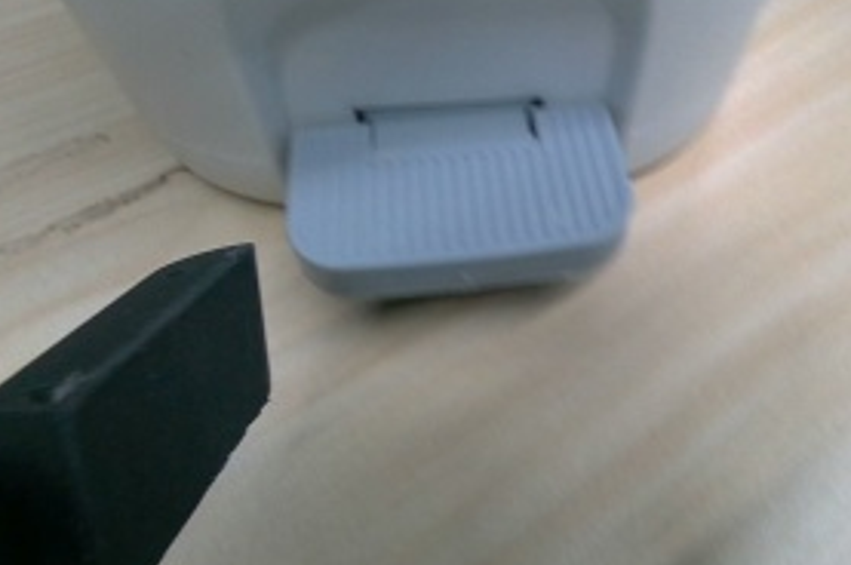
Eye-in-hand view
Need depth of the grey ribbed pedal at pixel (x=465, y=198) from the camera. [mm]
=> 131 millimeters
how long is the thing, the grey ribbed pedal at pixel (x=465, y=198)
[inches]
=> 2.6 inches
